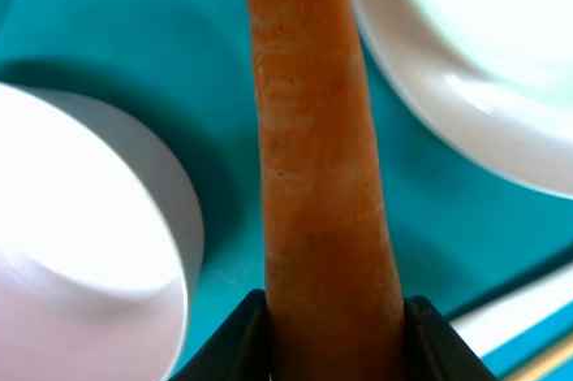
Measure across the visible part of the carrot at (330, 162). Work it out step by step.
Real span ≈ 2.4 cm
Endpoints: (262, 167), (376, 159)
Apparent span = √((376 − 262)² + (167 − 159)²) = 114 px
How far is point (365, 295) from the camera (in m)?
0.081
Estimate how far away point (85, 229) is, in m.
0.170
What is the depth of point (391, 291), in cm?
8.4
